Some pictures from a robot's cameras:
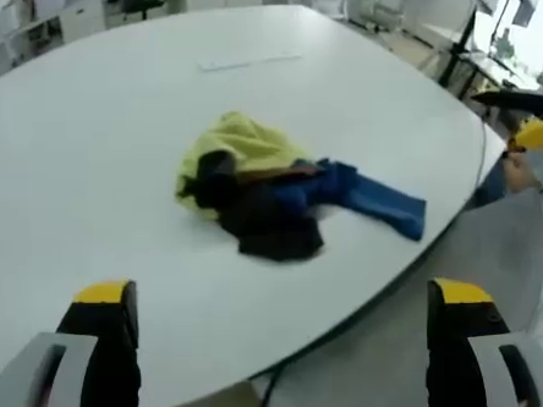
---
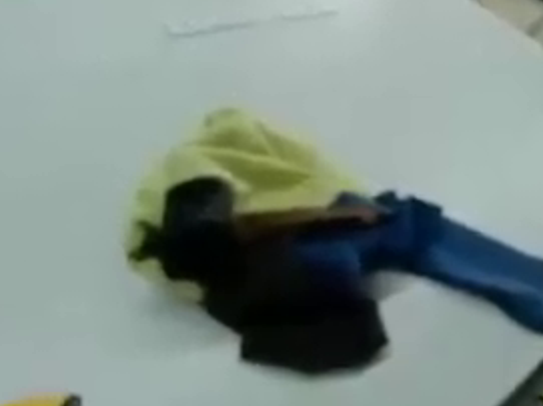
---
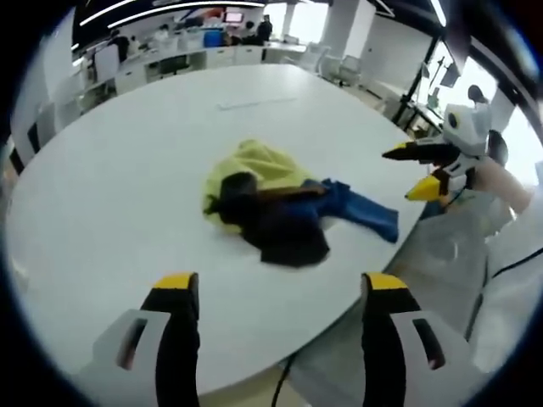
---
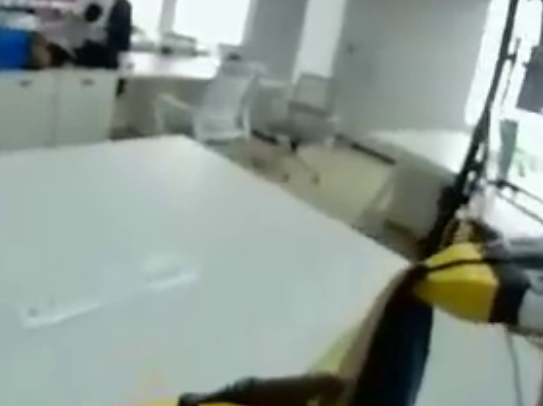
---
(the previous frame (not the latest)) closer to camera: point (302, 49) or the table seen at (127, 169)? table seen at (127, 169)
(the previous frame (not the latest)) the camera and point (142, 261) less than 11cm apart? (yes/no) no
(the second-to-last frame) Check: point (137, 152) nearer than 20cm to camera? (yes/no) no
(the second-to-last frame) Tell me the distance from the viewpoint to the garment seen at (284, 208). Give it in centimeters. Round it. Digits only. 25
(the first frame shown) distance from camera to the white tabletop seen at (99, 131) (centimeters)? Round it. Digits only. 40
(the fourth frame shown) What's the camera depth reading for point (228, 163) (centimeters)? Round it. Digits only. 116
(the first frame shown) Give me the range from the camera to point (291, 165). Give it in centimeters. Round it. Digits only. 34
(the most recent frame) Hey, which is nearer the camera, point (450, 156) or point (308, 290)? point (308, 290)
